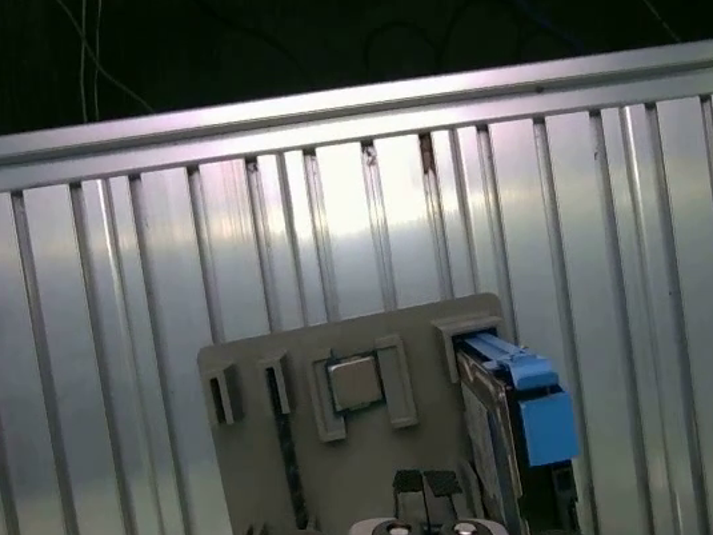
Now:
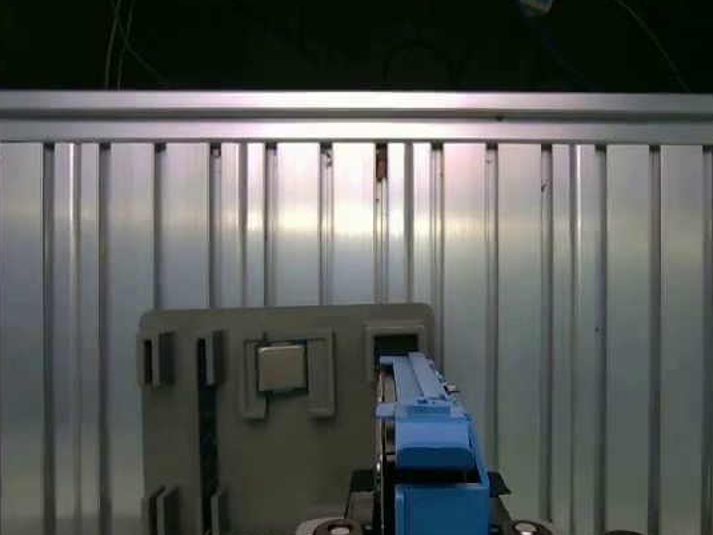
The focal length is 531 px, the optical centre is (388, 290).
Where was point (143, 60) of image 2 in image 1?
[118, 82]
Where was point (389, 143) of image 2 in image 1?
[432, 132]
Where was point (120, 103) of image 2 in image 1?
[143, 130]
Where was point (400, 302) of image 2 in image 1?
[467, 295]
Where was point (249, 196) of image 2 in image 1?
[294, 208]
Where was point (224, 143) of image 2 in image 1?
[260, 156]
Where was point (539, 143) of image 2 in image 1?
[586, 110]
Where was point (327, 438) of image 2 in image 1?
[413, 447]
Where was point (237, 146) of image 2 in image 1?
[274, 157]
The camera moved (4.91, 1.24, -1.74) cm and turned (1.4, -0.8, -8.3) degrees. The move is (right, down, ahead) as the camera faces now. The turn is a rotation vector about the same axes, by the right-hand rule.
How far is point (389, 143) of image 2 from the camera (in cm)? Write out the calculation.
Same point in image 1: (432, 132)
Lens distortion: small
With the camera's turn undone = (432, 132) rotated by (-1.4, 0.8, 8.3) degrees = (460, 154)
Parallax in x = 460 - 389 = 71 px
Pixels from centre = 460 - 388 = 72 px
Depth = (focal length × move right - pixels from centre × move ahead) / parallax = (531 × 4.91 - 72 × (-1.74)) / 71 = (2607.21 - (-125.28)) / 71 = 2732.49 / 71 = 38.5 cm
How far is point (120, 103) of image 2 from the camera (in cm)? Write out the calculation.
Same point in image 1: (143, 130)
Lens distortion: small
With the camera's turn undone = (143, 130) rotated by (-1.4, 0.8, 8.3) degrees = (178, 112)
Parallax in x = 178 - 120 = 58 px
Pixels from centre = 178 - 388 = -210 px
Depth = (focal length × move right - pixels from centre × move ahead) / parallax = (531 × 4.91 - (-210) × (-1.74)) / 58 = (2607.21 - 365.4) / 58 = 2241.81 / 58 = 38.7 cm
